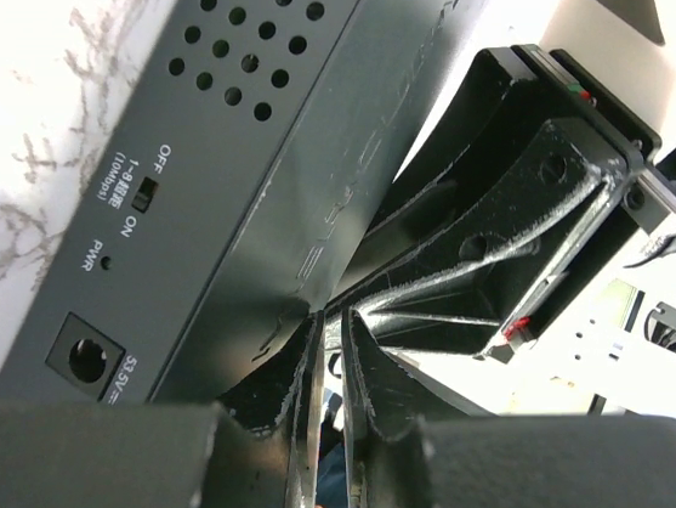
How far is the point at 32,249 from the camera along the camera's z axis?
0.07 m

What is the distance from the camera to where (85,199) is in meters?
0.07

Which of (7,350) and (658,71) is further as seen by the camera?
(658,71)

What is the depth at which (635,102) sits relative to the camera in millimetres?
133

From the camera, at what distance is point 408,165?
0.552 ft

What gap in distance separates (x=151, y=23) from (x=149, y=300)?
0.04 meters

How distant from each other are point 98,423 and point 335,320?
0.423 ft

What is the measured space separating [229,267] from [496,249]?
0.291 feet

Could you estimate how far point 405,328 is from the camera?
192 mm

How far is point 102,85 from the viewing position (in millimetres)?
64

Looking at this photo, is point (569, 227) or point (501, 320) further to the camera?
point (501, 320)

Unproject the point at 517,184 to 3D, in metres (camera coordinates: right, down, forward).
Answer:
(0.051, -0.020, 0.135)

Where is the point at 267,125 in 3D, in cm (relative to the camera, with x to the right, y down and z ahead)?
(-1.2, -2.1, 7.8)

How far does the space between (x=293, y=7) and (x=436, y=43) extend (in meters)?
0.06

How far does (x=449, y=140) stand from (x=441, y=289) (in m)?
0.05

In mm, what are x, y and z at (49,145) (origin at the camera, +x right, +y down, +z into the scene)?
(-38, -14, 61)

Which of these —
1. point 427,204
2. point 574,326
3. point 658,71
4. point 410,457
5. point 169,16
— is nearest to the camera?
point 410,457

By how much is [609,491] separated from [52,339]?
7.5cm

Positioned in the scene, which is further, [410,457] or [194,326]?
[194,326]

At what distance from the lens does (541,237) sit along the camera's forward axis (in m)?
0.14

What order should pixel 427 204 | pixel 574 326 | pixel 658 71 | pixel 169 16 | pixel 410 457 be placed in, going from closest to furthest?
1. pixel 410 457
2. pixel 169 16
3. pixel 658 71
4. pixel 427 204
5. pixel 574 326

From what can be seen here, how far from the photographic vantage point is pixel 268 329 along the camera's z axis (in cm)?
11.6

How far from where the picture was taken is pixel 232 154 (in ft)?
0.25
